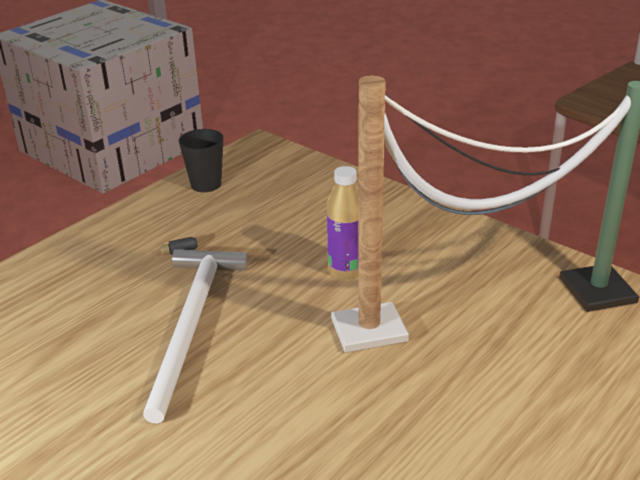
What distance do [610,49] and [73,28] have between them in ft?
7.521

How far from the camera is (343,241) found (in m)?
1.220

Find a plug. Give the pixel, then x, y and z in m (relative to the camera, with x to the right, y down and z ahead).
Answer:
(179, 245), at (-0.214, 0.008, 1.309)

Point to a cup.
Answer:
(203, 159)

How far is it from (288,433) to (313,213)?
1.586 ft

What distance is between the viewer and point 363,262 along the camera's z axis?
3.554 ft

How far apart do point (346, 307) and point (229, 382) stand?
8.29 inches

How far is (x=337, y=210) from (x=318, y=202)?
0.245 meters

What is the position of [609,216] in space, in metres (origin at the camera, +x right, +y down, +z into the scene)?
(0.383, -0.031, 1.141)

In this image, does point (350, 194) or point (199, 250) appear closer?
point (350, 194)

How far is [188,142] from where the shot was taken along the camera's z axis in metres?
1.473

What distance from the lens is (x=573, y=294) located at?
121.0 cm

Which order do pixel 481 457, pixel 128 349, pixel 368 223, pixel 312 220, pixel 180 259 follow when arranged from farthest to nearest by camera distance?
pixel 312 220 > pixel 180 259 > pixel 128 349 > pixel 368 223 > pixel 481 457

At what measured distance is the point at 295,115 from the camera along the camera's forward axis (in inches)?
130.61

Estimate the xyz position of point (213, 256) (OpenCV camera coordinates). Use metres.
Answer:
(-0.157, 0.024, 1.272)

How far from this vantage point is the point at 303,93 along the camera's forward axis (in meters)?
3.484

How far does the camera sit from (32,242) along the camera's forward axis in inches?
103.45

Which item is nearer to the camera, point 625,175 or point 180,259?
point 625,175

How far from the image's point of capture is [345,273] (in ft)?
4.106
